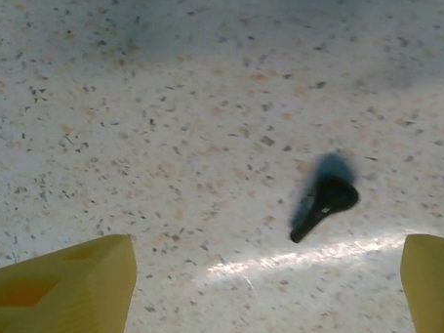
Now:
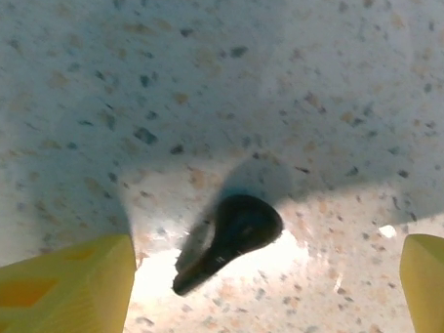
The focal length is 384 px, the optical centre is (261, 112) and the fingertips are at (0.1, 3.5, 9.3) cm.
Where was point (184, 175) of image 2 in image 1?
[293, 164]
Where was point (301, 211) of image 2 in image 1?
[373, 187]
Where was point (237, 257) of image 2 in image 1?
[330, 216]
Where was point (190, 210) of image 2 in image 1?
[298, 187]
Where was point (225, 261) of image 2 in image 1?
[322, 218]
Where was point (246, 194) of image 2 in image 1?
[334, 176]
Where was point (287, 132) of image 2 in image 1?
[358, 133]
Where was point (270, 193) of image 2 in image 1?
[350, 175]
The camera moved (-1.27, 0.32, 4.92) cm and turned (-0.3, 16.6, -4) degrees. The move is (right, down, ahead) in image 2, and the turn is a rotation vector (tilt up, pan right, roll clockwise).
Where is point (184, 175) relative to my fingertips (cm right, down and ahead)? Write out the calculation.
Match in image 1: (293, 164)
Lens distortion: small
With the camera's turn undone = (293, 164) rotated by (0.3, -16.6, 4) degrees = (177, 161)
Parallax in y = 161 - 175 = -14 px
Pixels from centre = 161 - 112 = 49 px
Depth = (focal length * move down - pixels from centre * move ahead) / parallax = (384 * 0.32 - 49 * 4.92) / (-14) = (122.88 - 241.08) / (-14) = -118.2 / (-14) = 8.4 cm
Right of the camera = (x - centre x) * depth / focal length = (184 - 261) * 8.4 / 384 = -1.7 cm
Down from the camera = (y - centre y) * depth / focal length = (175 - 112) * 8.4 / 384 = 1.4 cm
From the fingertips = (right, down, depth) - fingertips = (-1.7, 1.4, 8.4) - (0.1, 3.5, 9.3) = (-1.8, -2.1, -0.9) cm
Between the fingers? no
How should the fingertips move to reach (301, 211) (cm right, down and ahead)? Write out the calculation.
Match in image 1: (373, 187)
Lens distortion: small
With the camera's turn undone = (373, 187) rotated by (0.3, -16.6, 4) degrees = (254, 186)
Parallax in x = 254 - 301 = -47 px
Pixels from centre = 254 - 261 = -7 px
Depth = (focal length * move right - pixels from centre * move ahead) / parallax = (384 * (-1.27) - (-7) * 4.92) / (-47) = (-487.68 - (-34.44)) / (-47) = -453.24 / (-47) = 9.6 cm
Right of the camera = (x - centre x) * depth / focal length = (301 - 261) * 9.6 / 384 = 1.0 cm
Down from the camera = (y - centre y) * depth / focal length = (211 - 112) * 9.6 / 384 = 2.5 cm
From the fingertips = (right, down, depth) - fingertips = (1.0, 2.5, 9.6) - (0.1, 3.5, 9.3) = (0.9, -1.0, 0.3) cm
Between the fingers? maybe
